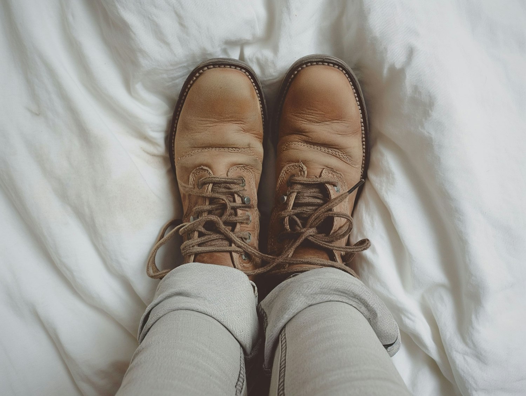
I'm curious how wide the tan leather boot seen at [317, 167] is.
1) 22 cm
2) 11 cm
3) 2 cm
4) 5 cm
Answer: 2)
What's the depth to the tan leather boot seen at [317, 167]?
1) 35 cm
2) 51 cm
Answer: 2)
